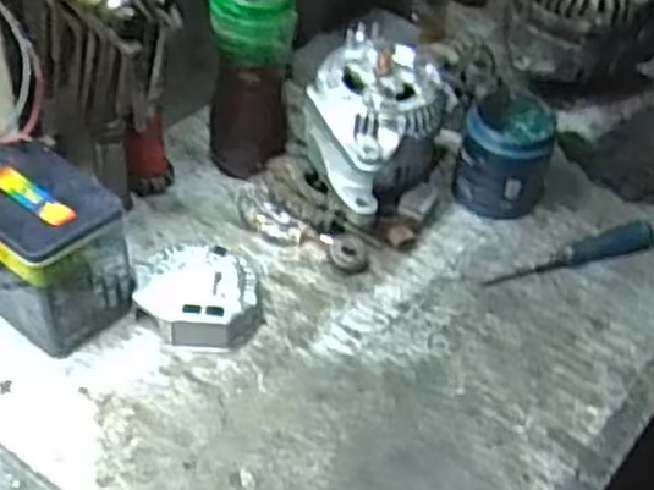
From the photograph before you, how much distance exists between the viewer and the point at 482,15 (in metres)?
1.255

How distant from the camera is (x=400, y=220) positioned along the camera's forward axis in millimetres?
918

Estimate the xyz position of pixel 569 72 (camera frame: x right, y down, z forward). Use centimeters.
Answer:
(27.5, -19.4, 104.8)

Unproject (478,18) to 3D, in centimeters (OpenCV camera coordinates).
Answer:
(20.4, -30.0, 125.0)

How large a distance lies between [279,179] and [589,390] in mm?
358

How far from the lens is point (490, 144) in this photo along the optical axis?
0.919 m

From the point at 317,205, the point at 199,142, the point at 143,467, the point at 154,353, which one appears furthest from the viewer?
the point at 199,142

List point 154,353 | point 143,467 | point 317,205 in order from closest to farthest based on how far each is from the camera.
point 143,467
point 154,353
point 317,205

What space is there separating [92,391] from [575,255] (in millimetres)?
479

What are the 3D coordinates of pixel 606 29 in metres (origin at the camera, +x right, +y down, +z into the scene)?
(0.300, -0.229, 0.992)

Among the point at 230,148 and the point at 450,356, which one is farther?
the point at 230,148

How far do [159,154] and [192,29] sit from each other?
0.145 meters

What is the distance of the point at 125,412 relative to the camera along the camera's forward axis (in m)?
0.752

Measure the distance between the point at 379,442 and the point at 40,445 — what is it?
0.273 m

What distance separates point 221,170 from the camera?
3.193ft

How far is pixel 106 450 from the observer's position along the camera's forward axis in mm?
724

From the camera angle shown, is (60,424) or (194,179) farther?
(194,179)

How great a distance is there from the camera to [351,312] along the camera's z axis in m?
0.850

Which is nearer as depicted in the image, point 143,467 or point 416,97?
point 143,467

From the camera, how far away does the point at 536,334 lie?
85.4cm

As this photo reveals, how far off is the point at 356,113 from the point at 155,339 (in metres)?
0.275

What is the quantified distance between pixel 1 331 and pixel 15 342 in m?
0.017

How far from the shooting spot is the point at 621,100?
3.685 ft
